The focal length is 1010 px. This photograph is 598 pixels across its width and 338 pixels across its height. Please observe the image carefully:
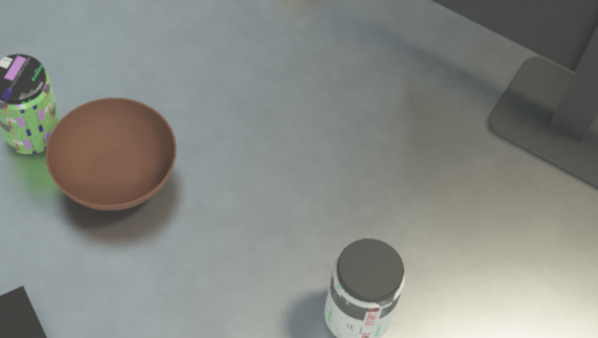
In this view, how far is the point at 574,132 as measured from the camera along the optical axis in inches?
59.35

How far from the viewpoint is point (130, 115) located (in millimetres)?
1460

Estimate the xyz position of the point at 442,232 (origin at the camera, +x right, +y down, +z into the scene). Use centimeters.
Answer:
(20.2, 9.0, 143.3)

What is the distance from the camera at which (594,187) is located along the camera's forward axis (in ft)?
4.885

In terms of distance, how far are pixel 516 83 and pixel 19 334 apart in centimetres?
82.3

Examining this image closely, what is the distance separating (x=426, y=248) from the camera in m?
1.418

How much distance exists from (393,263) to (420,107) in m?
0.376

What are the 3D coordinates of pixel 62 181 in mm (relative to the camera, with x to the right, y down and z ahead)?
(-327, 17, 1399)

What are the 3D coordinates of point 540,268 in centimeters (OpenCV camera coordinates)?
(33.6, 13.8, 141.4)

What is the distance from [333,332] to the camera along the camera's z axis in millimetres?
1332

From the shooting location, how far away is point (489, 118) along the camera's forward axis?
1.530 metres

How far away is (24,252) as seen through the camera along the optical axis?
4.508ft

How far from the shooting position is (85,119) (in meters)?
1.448

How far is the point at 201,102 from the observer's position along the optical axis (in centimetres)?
152.3

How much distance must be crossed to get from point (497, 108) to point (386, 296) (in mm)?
449

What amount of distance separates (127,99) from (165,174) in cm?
12.5
